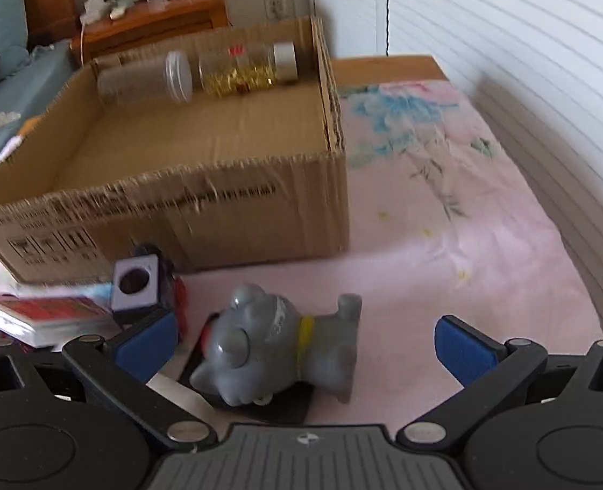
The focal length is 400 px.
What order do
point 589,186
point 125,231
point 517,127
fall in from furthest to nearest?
1. point 517,127
2. point 589,186
3. point 125,231

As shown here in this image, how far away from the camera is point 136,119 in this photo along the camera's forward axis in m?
0.364

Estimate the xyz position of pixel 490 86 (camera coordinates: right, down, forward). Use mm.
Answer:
(250, -206, 458)

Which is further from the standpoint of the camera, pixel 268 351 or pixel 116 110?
pixel 116 110

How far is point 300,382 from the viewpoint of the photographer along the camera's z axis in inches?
7.27

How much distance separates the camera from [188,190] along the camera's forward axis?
0.640 feet

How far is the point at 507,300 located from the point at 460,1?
1.480 feet

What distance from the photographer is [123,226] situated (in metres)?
0.211

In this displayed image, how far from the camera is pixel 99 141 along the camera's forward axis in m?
0.346

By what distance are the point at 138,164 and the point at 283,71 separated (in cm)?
15.9

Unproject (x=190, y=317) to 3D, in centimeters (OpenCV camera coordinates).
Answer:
(-6.5, 4.3, 22.7)

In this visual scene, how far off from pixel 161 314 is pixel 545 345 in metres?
0.190

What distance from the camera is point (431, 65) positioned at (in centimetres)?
41.2

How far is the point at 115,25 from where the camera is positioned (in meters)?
0.921

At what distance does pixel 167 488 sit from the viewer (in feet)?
0.147

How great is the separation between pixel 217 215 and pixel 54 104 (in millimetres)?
234

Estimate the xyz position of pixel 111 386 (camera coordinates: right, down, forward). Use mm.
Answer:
(-37, 28, 69)

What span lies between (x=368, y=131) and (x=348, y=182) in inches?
2.64

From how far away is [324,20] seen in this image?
1.239m

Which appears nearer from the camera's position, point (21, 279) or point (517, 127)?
point (21, 279)

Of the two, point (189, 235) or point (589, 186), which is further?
point (589, 186)

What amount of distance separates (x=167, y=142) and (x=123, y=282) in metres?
0.173

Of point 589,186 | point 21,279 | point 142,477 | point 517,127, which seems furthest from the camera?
point 517,127
